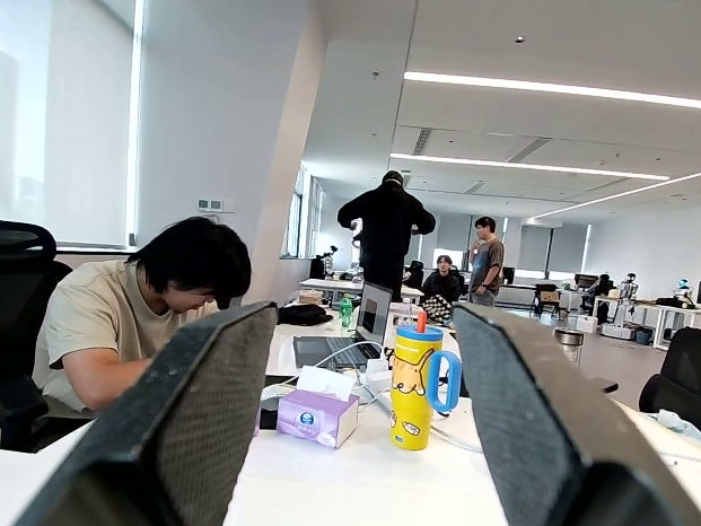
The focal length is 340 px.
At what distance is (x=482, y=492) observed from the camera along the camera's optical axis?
18.24 inches

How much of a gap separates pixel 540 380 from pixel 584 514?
19 mm

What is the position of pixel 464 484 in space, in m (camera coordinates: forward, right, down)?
(0.479, 0.168, 0.327)

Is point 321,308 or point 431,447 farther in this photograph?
point 321,308

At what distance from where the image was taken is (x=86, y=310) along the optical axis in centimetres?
77.6

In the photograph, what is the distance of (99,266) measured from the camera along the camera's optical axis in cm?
86.8

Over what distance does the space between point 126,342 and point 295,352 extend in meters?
0.44

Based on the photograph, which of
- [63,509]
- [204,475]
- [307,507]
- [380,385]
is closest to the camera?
[63,509]

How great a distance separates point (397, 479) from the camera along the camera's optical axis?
481 millimetres

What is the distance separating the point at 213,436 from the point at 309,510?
0.44m

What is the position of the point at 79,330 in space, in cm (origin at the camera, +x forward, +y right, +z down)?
(74.6, -58.2, 14.6)

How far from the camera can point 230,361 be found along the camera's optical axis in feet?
0.24

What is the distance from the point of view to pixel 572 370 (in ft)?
0.20

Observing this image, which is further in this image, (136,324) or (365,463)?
(136,324)

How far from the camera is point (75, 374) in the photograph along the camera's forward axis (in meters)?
0.70

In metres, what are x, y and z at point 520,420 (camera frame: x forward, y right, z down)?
(0.059, 0.031, 0.029)

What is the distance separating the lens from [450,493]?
0.46 m

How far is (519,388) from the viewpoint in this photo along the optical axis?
60 millimetres

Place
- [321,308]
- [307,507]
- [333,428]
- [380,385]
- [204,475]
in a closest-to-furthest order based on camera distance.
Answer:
1. [204,475]
2. [307,507]
3. [333,428]
4. [380,385]
5. [321,308]

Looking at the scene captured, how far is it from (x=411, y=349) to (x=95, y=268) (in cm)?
79.4

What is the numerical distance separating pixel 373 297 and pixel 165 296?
0.61 m

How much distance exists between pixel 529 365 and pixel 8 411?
43.08 inches

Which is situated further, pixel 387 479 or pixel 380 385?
pixel 380 385
